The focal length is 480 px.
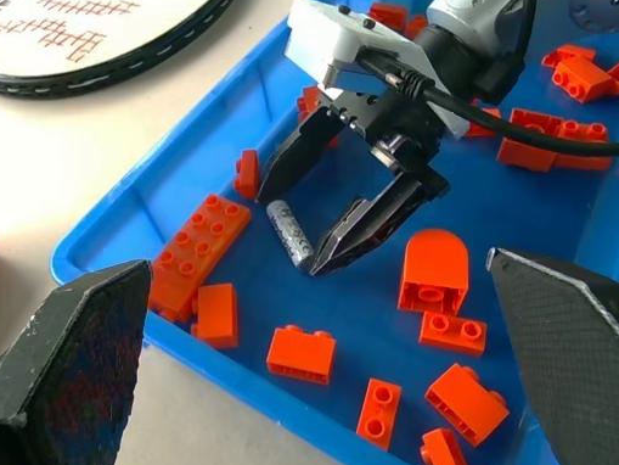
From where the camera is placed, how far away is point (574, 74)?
317 mm

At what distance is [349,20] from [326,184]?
11.4 cm

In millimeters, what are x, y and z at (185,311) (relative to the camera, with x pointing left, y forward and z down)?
(64, 243, 41)

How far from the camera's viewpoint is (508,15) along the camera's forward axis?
22.9 cm

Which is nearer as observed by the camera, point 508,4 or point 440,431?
point 440,431

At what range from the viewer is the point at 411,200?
235 millimetres

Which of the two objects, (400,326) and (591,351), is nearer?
(591,351)

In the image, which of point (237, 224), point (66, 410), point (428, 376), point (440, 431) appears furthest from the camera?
point (237, 224)

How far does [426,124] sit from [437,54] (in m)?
0.040

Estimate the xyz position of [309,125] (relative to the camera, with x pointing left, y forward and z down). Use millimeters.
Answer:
(0, 278, -60)

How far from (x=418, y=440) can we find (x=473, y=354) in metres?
0.048

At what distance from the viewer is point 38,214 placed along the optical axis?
0.305 meters

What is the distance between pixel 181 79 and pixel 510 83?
0.819ft

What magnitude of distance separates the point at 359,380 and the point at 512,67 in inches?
6.55

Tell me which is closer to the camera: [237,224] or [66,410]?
[66,410]

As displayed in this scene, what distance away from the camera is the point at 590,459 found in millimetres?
70

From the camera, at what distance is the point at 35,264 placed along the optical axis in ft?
0.921

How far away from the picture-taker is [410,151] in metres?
0.227

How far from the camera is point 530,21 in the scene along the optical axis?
22.4 centimetres

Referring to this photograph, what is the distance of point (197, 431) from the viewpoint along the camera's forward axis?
221mm

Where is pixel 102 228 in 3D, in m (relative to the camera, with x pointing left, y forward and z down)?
(0.100, 0.228, -0.002)

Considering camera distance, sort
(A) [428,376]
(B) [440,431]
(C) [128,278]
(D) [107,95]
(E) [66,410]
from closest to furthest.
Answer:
1. (E) [66,410]
2. (C) [128,278]
3. (B) [440,431]
4. (A) [428,376]
5. (D) [107,95]

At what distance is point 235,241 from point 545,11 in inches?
7.53
